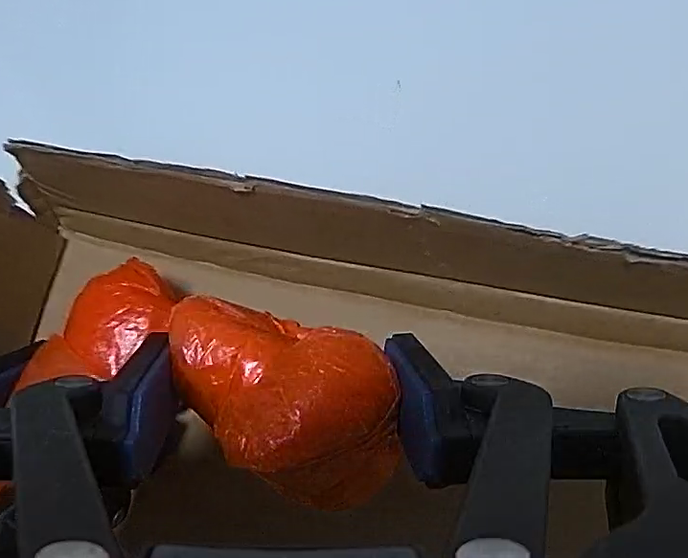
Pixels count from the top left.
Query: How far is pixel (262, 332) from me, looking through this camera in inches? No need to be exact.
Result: 5
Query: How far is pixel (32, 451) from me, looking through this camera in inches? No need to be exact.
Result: 3
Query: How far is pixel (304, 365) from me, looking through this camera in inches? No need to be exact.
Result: 5
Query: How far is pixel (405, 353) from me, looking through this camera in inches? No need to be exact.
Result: 5
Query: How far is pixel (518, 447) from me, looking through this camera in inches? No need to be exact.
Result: 3
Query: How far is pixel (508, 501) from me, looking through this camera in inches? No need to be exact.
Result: 3
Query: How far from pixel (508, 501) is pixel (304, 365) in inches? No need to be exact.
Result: 2
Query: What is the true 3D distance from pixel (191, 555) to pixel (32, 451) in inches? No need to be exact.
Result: 1
